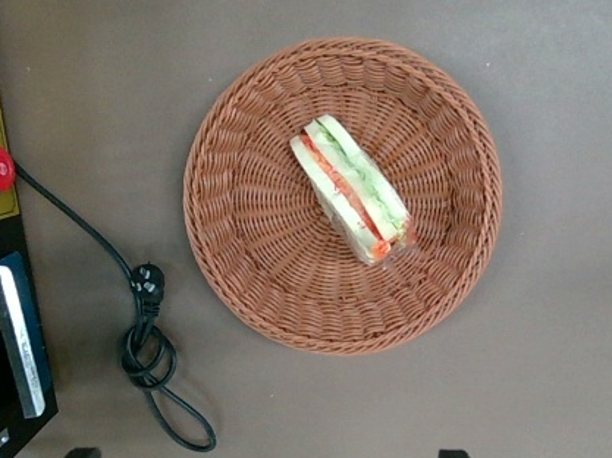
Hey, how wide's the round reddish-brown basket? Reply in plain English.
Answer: To fit around the round reddish-brown basket, the fingers should spread 288 mm.
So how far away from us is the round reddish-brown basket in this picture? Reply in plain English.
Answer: The range from the camera to the round reddish-brown basket is 579 mm.
